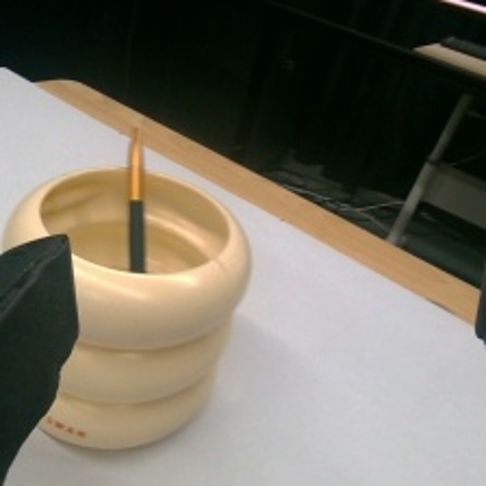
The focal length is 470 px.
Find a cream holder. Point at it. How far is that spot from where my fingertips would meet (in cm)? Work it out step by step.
Where the fingertips would meet: pixel (270, 252), depth ≈ 11.2 cm
Cream holder: pixel (137, 382), depth ≈ 18.5 cm
Ahead = object depth − fingertip depth = 18.5 − 11.2 = 7.3 cm
Right of the fingertips ≈ -4.6 cm
Down from the fingertips ≈ 5.6 cm
Straight-line distance = √(ahead² + right² + down²) = √(7.3² + (-4.6)² + 5.6²) = 10.3 cm
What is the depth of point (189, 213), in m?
0.242
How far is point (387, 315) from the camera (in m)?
0.352
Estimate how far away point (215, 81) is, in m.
1.627
